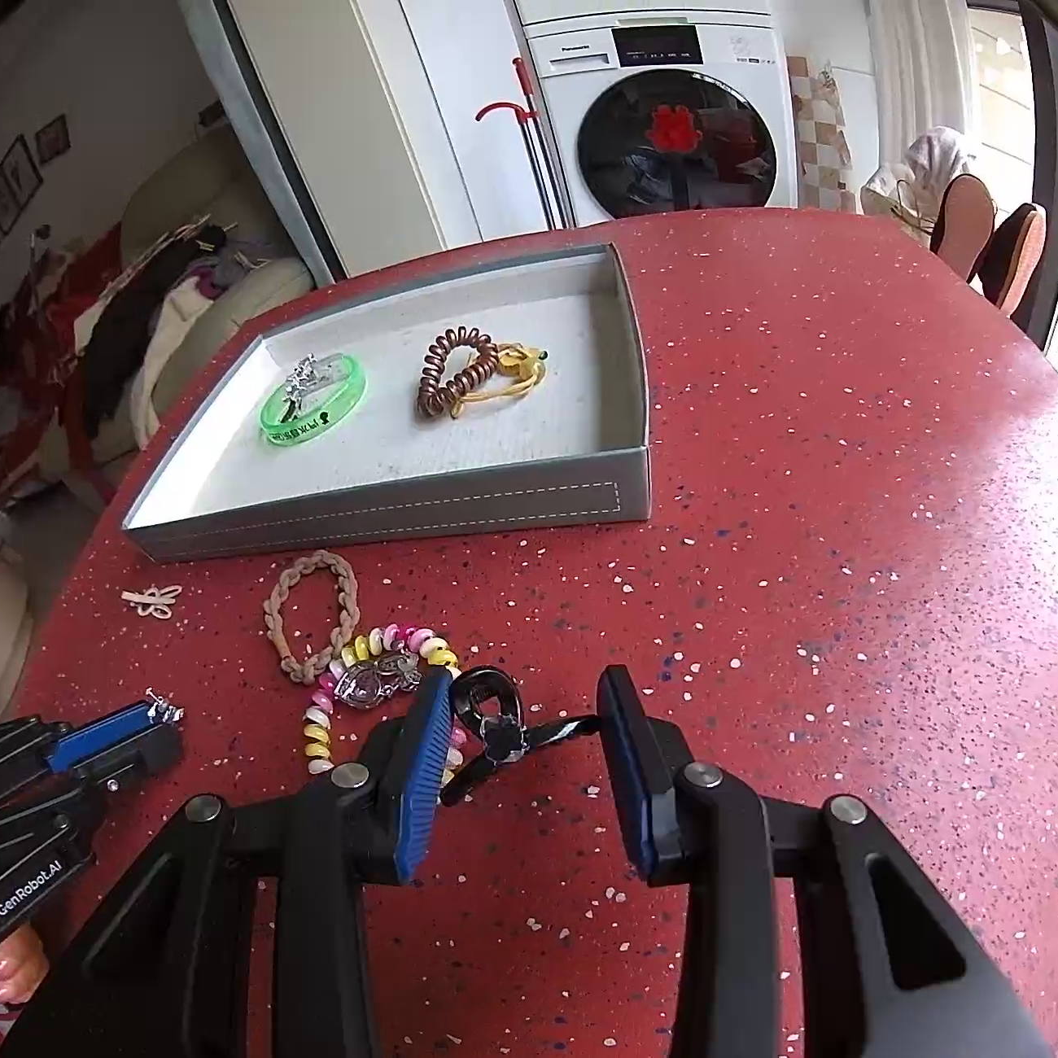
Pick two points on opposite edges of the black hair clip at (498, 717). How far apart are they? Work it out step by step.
Physical size ~ 2.5 cm
Edge pixels: (473, 668), (519, 759)
Size in the image = sqrt((519 - 473)**2 + (759 - 668)**2) = 102 px
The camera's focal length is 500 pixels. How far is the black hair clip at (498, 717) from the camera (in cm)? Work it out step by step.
Distance from the camera = focal length * physical size / size in the image = 500 * 2.5 / 102 = 12.3 cm
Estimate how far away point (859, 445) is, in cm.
18.0
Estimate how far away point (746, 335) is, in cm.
24.3
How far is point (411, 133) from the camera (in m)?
0.745
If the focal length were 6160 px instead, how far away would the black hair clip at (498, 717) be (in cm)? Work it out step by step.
Distance from the camera = focal length * physical size / size in the image = 6160 * 2.5 / 102 = 151.0 cm
